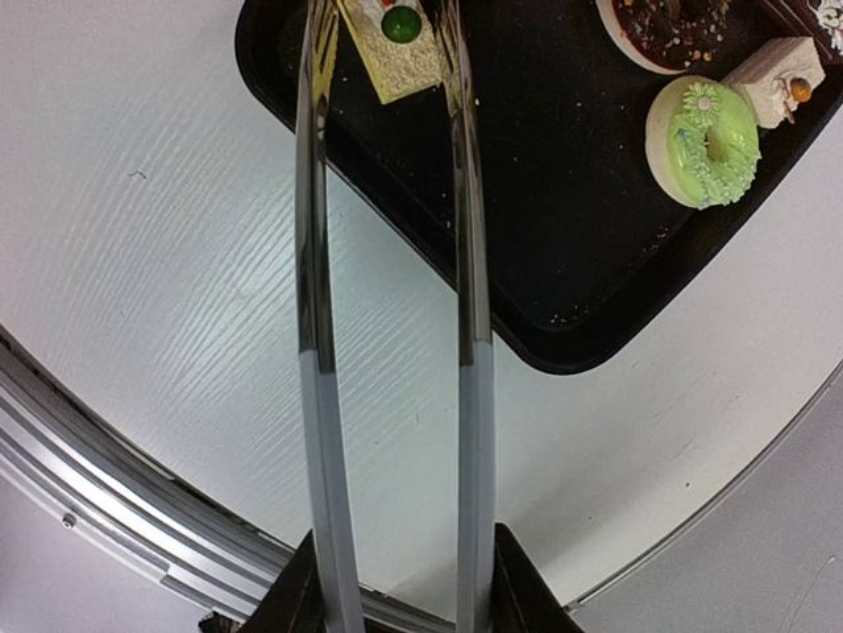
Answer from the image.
If I rotate the picture 270 degrees clockwise, is the gripper below or above the green doughnut?
Answer:
below
Which edge of the image, right or left, is the green doughnut closer to than the gripper is?
Answer:
right
